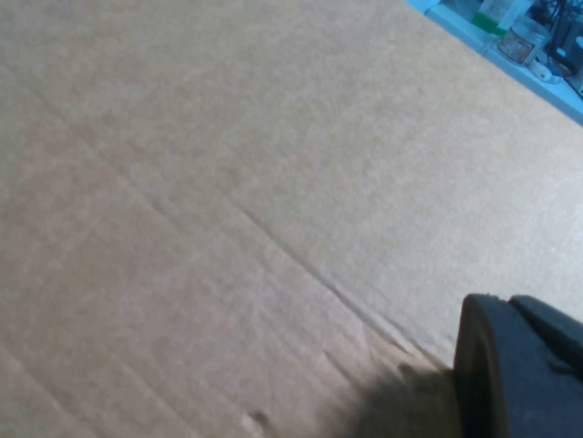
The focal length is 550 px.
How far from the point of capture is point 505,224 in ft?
0.766

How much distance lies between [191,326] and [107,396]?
1.09 inches

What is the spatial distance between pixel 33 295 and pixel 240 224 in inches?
2.52

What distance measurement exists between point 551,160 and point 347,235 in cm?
14.8

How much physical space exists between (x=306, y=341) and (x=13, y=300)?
7.7cm

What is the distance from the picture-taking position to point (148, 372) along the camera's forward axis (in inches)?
5.36

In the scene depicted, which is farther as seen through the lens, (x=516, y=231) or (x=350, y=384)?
(x=516, y=231)

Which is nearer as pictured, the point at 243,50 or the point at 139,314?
the point at 139,314

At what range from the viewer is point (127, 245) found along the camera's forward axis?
156 millimetres

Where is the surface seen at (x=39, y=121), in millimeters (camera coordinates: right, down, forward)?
(-78, -31, 172)

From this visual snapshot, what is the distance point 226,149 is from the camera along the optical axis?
0.197 meters

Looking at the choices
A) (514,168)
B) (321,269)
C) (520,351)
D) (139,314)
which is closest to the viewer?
(520,351)

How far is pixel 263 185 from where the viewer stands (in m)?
0.192

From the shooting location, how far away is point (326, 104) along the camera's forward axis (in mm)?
238

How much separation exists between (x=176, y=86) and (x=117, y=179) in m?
0.054

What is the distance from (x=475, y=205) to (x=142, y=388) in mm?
158

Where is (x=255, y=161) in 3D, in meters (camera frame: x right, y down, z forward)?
(-0.013, -0.023, 0.198)

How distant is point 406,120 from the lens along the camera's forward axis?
255 millimetres

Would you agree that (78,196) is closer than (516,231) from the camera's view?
Yes

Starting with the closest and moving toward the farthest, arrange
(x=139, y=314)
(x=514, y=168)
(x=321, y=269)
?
(x=139, y=314) → (x=321, y=269) → (x=514, y=168)

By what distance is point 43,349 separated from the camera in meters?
0.130

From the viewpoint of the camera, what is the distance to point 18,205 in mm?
151

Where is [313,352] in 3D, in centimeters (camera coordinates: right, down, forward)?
(0.6, 3.7, 15.8)
